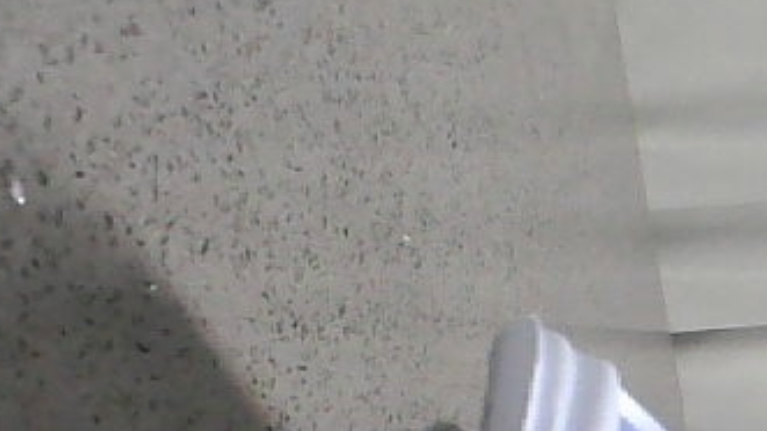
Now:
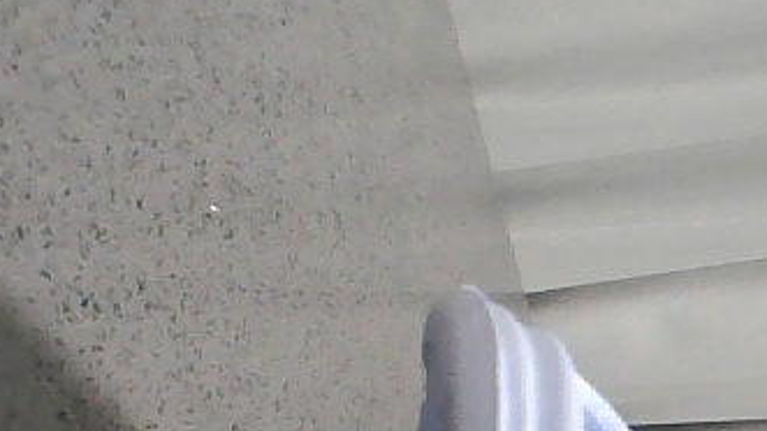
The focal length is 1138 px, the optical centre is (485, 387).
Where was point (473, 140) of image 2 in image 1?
[635, 179]
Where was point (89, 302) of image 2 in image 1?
[298, 323]
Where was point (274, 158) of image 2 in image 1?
[461, 191]
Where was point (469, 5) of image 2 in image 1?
[641, 46]
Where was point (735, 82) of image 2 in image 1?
out of view
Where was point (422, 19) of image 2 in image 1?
[597, 59]
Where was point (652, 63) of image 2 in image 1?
out of view
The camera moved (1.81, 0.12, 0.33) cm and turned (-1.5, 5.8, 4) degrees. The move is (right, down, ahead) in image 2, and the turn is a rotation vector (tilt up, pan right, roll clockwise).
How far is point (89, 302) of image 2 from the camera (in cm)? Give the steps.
Same point in image 1: (298, 323)
Lens distortion: small
Without the rotation = (298, 323) rotated by (1.5, -5.8, -4) degrees = (172, 309)
Disparity in x = 172 - 89 = 83 px
Pixels from centre = 172 - 485 = -313 px
Depth = (focal length * move right - pixels from centre * move ahead) / disparity = (1138 * 1.81 - (-313) * 0.33) / 83 = (2059.78 - (-103.29)) / 83 = 2163.07 / 83 = 26.1 cm
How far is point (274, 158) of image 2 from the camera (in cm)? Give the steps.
Same point in image 1: (461, 191)
Lens distortion: small
Without the rotation = (461, 191) rotated by (1.5, -5.8, -4) degrees = (330, 165)
Disparity in x = 330 - 274 = 56 px
Pixels from centre = 330 - 485 = -155 px
Depth = (focal length * move right - pixels from centre * move ahead) / disparity = (1138 * 1.81 - (-155) * 0.33) / 56 = (2059.78 - (-51.15)) / 56 = 2110.93 / 56 = 37.7 cm
